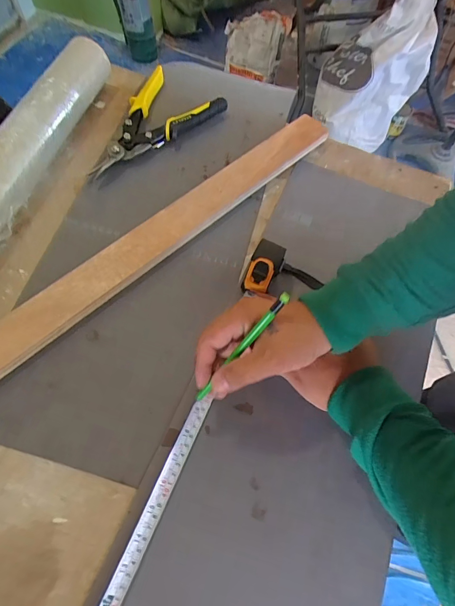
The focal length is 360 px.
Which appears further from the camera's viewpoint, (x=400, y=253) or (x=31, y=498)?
(x=31, y=498)

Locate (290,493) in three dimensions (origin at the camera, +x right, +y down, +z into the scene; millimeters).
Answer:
(66, 200, 376)

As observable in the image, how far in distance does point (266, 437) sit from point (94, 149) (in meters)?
0.473

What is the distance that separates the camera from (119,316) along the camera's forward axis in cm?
43.6

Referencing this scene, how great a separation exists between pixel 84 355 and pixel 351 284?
30.2 centimetres

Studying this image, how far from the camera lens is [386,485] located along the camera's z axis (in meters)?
0.294

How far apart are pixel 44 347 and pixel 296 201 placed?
38.7cm

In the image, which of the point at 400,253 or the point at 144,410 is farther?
the point at 144,410

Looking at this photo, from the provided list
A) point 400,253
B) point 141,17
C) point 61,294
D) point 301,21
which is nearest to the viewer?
point 400,253

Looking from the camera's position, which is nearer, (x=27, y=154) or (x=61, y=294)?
(x=61, y=294)

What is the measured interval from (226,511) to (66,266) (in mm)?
347

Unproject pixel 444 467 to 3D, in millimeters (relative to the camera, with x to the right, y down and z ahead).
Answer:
(173, 131, 285)

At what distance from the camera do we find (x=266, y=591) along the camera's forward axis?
0.339 meters

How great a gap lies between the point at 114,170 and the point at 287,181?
25.5 centimetres

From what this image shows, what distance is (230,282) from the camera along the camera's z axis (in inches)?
18.25

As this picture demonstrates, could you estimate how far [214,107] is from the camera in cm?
56.0

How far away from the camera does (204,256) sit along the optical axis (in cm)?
47.2

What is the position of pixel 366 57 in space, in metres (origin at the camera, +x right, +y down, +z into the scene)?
(0.514, -0.906, 1.323)

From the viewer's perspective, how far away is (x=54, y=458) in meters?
0.369

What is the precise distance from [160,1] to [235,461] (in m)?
2.195

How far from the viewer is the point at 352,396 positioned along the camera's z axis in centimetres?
35.3

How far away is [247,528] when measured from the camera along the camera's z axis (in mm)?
360

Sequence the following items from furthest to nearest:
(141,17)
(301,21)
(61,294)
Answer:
(141,17) > (301,21) > (61,294)
